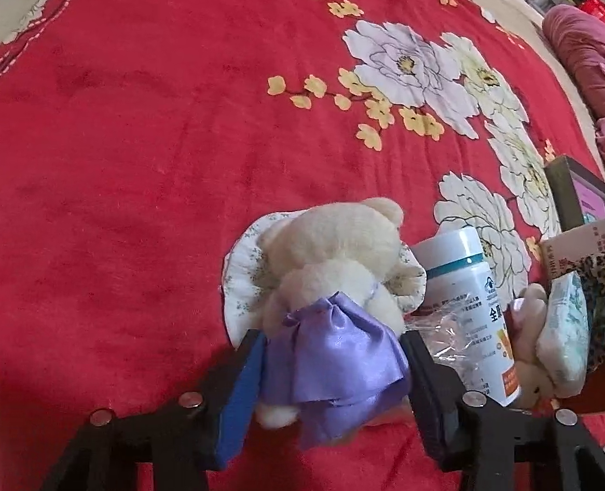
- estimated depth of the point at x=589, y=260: 17.9 cm
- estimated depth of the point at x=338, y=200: 18.5 cm
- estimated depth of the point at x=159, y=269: 13.7 cm
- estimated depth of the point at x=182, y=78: 17.7 cm
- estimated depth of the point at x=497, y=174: 25.6 cm
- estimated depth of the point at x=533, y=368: 16.3 cm
